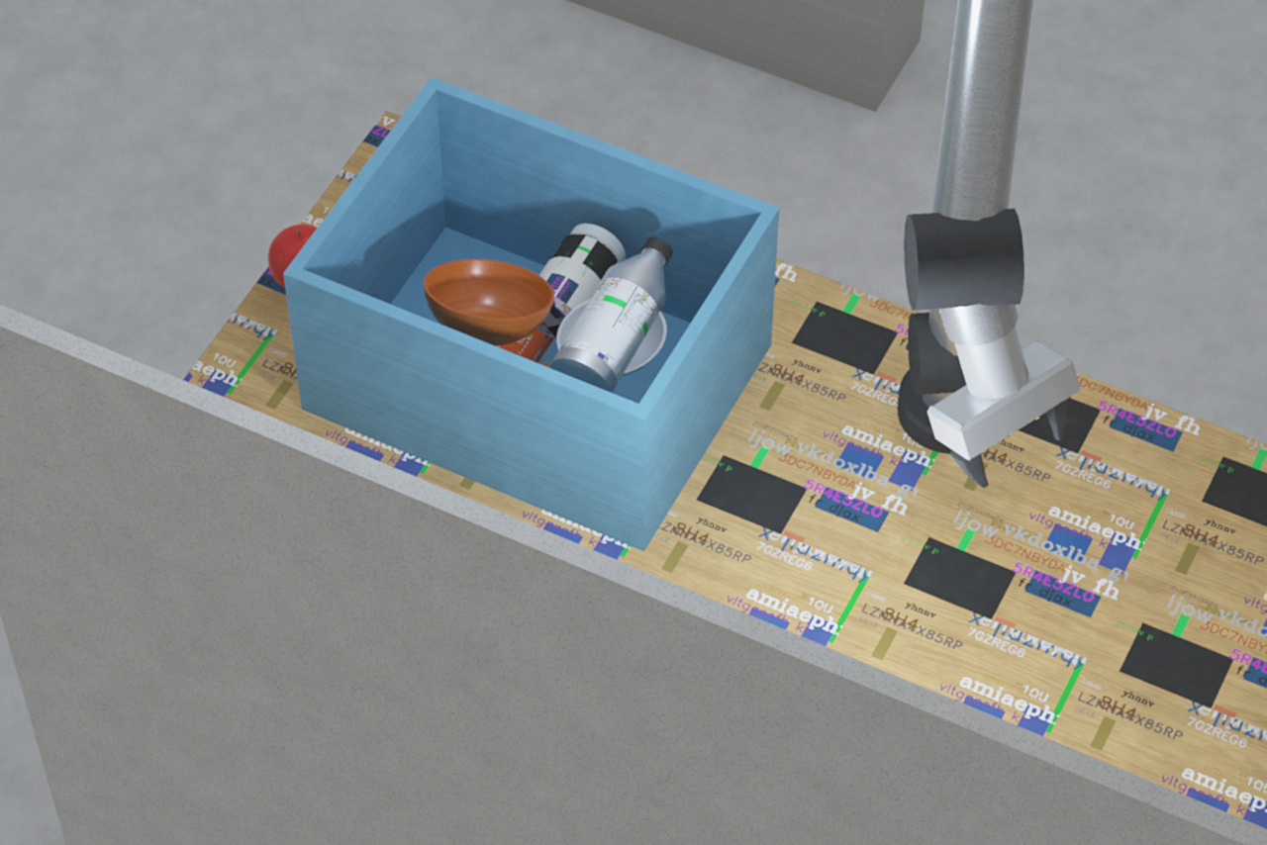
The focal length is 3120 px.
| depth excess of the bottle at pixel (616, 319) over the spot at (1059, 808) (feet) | 2.0 |
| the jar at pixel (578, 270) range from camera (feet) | 10.5 |
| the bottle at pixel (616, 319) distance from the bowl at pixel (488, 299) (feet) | 0.6 |
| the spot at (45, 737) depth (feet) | 10.8 |
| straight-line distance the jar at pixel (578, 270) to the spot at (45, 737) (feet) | 2.5 |
